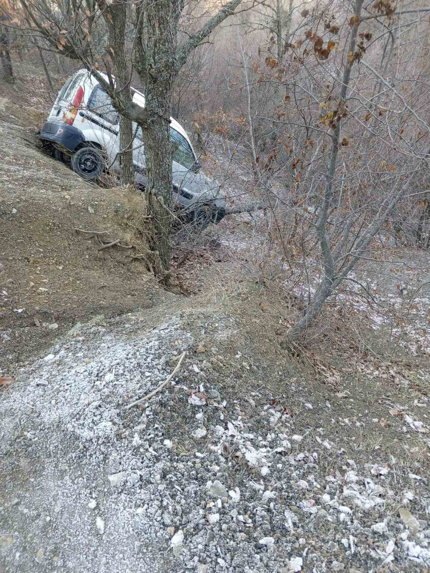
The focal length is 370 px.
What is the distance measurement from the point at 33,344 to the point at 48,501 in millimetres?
1494

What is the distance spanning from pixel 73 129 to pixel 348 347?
6.11 metres

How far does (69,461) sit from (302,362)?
2402mm

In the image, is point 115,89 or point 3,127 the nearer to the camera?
point 115,89

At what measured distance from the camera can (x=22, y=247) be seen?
4.12 m

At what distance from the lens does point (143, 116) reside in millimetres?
4613

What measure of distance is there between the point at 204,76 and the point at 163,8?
32.7ft

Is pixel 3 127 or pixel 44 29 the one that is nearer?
pixel 44 29

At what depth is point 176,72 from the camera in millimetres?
4535

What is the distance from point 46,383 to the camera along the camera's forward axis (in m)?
2.90

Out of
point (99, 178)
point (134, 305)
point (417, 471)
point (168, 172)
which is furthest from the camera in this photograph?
point (99, 178)

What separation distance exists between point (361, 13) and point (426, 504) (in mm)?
3367

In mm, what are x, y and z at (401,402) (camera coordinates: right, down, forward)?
(1876, 1169, 3738)

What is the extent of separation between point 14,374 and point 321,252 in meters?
3.65

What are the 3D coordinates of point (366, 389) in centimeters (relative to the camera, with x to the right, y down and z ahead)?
(158, 108, 388)

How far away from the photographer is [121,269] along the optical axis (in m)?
4.67

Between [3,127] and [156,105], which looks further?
[3,127]

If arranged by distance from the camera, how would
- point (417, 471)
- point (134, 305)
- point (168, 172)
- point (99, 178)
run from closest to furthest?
point (417, 471) < point (134, 305) < point (168, 172) < point (99, 178)

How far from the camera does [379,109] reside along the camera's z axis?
262 centimetres

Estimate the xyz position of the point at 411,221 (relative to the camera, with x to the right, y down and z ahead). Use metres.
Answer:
(3.24, -1.08, 6.13)

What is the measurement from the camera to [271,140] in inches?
333

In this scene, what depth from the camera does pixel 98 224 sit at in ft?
15.8

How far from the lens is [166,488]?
2.27 meters
